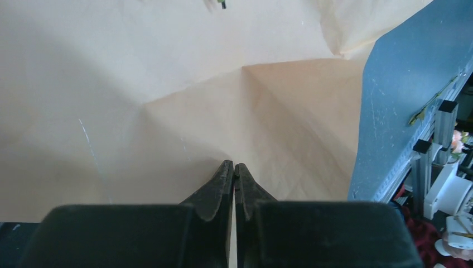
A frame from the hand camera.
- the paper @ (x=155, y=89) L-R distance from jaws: Left: 4.5 centimeters
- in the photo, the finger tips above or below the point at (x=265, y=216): Above
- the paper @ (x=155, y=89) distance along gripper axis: 2.8 centimeters
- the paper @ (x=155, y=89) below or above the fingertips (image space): Above
